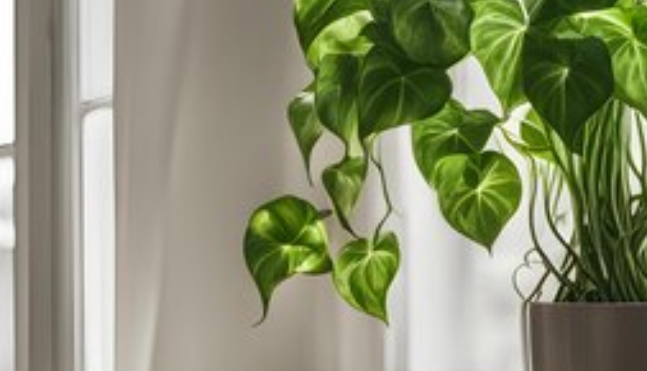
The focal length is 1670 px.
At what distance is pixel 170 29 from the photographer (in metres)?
2.14

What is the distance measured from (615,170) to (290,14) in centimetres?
88

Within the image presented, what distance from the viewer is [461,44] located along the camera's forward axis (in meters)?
1.37

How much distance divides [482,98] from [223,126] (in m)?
0.35

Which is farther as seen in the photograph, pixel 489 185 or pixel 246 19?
pixel 246 19

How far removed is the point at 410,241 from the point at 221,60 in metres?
0.34

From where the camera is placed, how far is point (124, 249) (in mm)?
2147

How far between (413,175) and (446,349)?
0.22m

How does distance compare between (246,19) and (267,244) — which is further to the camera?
(246,19)

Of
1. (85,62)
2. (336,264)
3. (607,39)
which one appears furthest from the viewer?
(85,62)

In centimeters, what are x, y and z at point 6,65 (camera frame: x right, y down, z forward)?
(-56, -21, 293)

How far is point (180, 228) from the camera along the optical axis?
2.11m

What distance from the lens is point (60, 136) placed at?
274 cm

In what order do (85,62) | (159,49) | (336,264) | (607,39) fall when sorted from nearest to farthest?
(607,39), (336,264), (159,49), (85,62)

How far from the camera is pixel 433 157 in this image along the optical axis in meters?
1.48

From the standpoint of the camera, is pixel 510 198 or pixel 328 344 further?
pixel 328 344

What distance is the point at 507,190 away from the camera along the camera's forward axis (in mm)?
1463

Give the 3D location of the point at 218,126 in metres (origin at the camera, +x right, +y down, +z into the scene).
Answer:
(-0.14, -0.08, 2.15)

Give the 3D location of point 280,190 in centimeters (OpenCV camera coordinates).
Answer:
(-6, 1, 219)

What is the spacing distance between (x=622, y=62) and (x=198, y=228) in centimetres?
92

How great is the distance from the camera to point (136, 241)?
213 centimetres

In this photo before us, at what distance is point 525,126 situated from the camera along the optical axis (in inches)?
59.1

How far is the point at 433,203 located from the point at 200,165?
30cm
